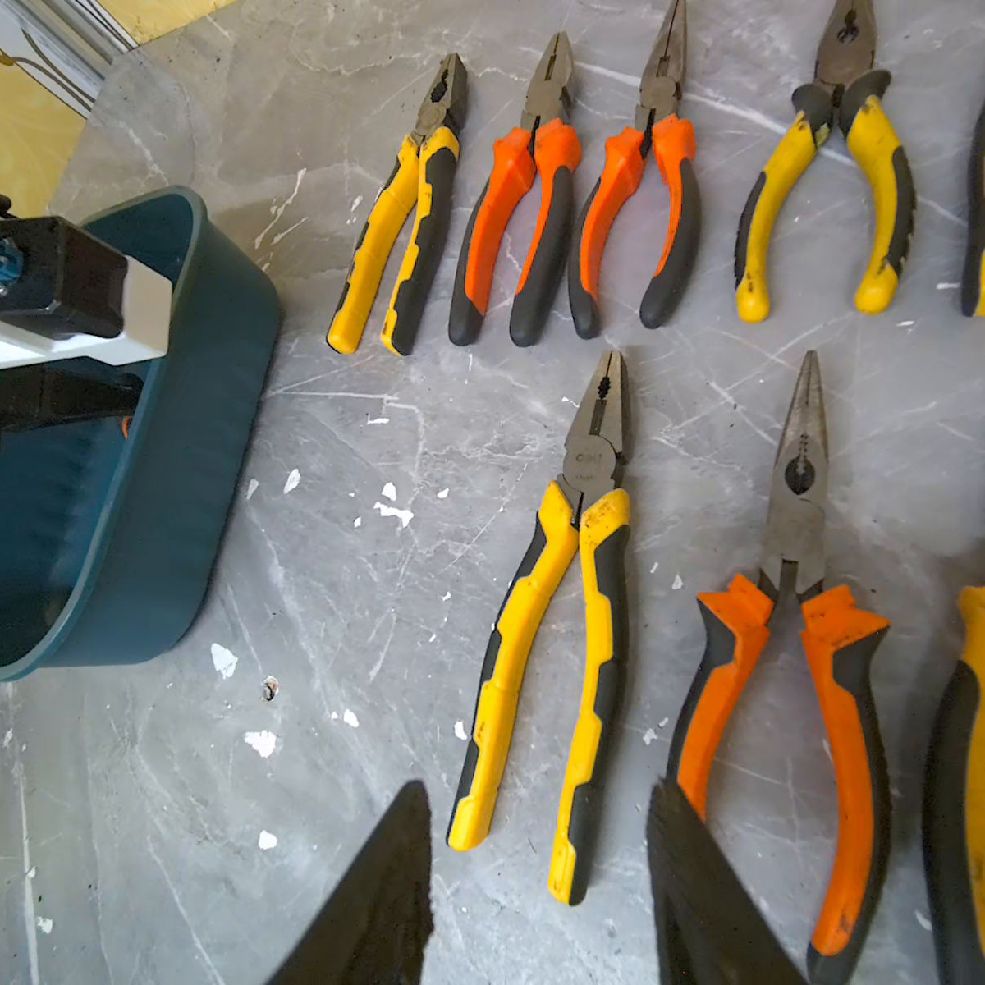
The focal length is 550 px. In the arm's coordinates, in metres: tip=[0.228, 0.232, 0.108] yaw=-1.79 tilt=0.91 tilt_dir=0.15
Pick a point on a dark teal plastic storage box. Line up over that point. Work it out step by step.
Dark teal plastic storage box: at (70, 545)
Where the gripper would land: (661, 770)
Error right in the picture: about -0.361 m
Error up in the picture: about 0.107 m
Picture right, in the arm's axes = (cos(yaw), sin(yaw)) = (cos(-1.79), sin(-1.79)) = (-0.217, -0.976)
Picture up, in the arm's axes = (-sin(yaw), cos(yaw)) = (0.976, -0.217)
Move = error right * picture right + error up * picture up = -0.361 * (-0.217, -0.976) + 0.107 * (0.976, -0.217) = (0.183, 0.329) m
Target = tip + move = (0.228, 0.232) + (0.183, 0.329) = (0.411, 0.561) m
Length of the move = sqrt(0.183^2 + 0.329^2) = 0.376 m
Already lined up (within 0.02 m)? 0.376 >= 0.02, so no
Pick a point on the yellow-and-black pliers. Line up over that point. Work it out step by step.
Yellow-and-black pliers: at (420, 182)
Where the gripper would land: (661, 770)
Error right in the picture: about -0.103 m
Error up in the picture: about 0.264 m
Picture right, in the arm's axes = (cos(yaw), sin(yaw)) = (cos(-1.79), sin(-1.79)) = (-0.217, -0.976)
Picture up, in the arm's axes = (-sin(yaw), cos(yaw)) = (0.976, -0.217)
Move = error right * picture right + error up * picture up = -0.103 * (-0.217, -0.976) + 0.264 * (0.976, -0.217) = (0.280, 0.043) m
Target = tip + move = (0.228, 0.232) + (0.280, 0.043) = (0.508, 0.275) m
Length of the move = sqrt(0.280^2 + 0.043^2) = 0.283 m
Already lined up (within 0.02 m)? 0.283 >= 0.02, so no
